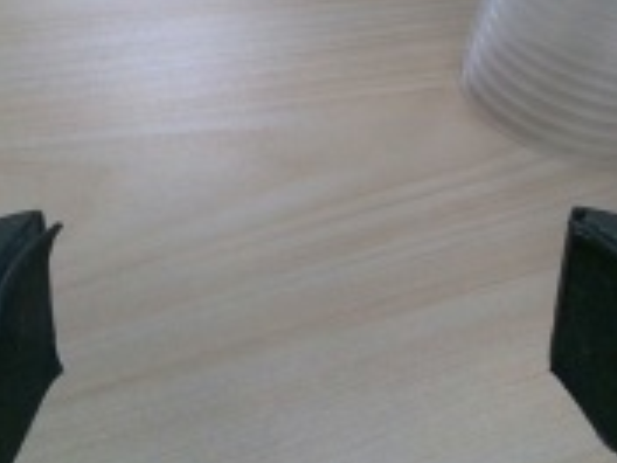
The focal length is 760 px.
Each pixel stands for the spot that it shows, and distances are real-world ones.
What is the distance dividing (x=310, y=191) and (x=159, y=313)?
5.7 centimetres

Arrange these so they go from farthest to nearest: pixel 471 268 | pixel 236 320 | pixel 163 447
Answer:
pixel 471 268 → pixel 236 320 → pixel 163 447

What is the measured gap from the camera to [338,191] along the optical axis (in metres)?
0.205

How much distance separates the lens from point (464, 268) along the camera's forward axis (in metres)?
0.193

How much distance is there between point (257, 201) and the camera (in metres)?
0.197

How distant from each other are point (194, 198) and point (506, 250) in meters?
0.081

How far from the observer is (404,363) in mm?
170

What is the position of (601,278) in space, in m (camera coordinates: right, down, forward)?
(0.034, 0.005, 0.093)

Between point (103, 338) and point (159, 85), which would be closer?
point (103, 338)

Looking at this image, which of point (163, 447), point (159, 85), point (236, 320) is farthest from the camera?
point (159, 85)

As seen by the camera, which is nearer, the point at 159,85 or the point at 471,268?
the point at 471,268

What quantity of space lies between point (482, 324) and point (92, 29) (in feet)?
0.494

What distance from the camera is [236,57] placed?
0.792 feet

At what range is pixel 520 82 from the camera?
22.6 cm

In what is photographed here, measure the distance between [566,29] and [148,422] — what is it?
5.90 inches

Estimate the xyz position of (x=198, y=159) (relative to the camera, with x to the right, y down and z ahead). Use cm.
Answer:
(-3.0, -2.0, 20.4)

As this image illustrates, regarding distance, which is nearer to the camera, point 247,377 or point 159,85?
point 247,377

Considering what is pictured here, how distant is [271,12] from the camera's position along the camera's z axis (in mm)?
265

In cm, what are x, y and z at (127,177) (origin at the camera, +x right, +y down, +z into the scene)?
(-4.7, -1.4, 19.4)

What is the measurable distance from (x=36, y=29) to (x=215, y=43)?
5.7cm

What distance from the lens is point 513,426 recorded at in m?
0.164

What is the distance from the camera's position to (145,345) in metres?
0.160
